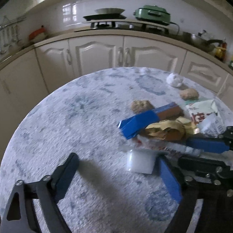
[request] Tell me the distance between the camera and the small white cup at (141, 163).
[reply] about 0.107 metres
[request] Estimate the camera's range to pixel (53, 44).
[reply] about 0.659 metres
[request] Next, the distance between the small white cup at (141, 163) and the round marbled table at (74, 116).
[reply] about 0.116 metres
